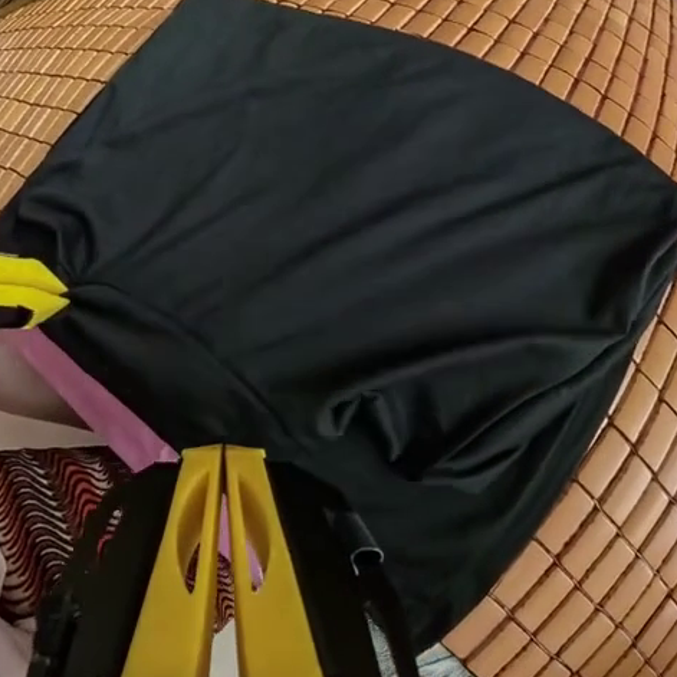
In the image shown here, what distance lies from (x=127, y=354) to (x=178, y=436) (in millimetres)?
59

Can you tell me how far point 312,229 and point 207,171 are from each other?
7.9 cm

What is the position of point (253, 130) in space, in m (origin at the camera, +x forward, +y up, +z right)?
(0.240, 0.133, -0.045)

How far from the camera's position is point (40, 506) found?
0.265 metres

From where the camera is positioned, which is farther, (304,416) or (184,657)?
(304,416)

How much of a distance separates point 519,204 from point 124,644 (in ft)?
0.806

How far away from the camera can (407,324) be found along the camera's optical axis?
20.4 cm

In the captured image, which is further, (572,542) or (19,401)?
(19,401)

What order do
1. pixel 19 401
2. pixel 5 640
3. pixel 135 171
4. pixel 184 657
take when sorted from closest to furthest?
1. pixel 184 657
2. pixel 5 640
3. pixel 135 171
4. pixel 19 401

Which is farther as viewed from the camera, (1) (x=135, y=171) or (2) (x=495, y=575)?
(1) (x=135, y=171)

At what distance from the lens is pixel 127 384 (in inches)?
8.25

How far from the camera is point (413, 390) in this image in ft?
0.642

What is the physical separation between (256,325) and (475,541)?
0.154 metres

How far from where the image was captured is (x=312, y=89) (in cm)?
24.3

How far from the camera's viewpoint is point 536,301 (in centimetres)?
19.9

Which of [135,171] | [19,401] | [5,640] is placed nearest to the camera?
[5,640]

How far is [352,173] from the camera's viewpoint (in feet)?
0.741

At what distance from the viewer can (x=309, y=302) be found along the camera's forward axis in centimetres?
21.1

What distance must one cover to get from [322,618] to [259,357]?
15.5cm

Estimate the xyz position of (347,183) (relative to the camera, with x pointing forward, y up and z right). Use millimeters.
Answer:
(225, 86, 8)

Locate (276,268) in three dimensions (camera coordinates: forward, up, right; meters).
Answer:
(0.217, 0.038, -0.032)

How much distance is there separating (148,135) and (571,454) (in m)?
0.315

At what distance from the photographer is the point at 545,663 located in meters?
0.164
